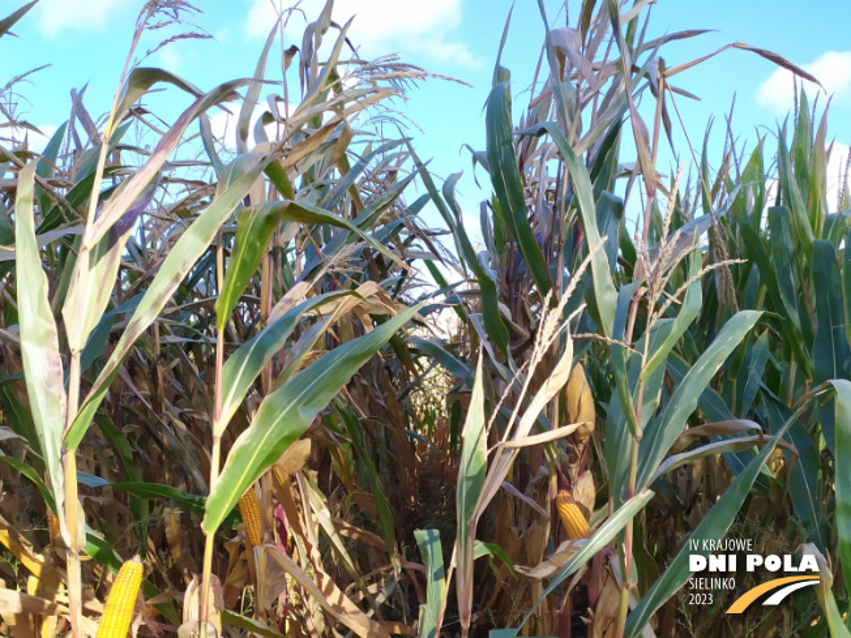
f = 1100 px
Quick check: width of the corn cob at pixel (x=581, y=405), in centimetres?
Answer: 5.5 cm.
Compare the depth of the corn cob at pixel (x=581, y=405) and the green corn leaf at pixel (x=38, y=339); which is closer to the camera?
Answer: The green corn leaf.
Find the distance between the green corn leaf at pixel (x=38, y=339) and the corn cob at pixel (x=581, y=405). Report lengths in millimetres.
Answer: 1135 mm.
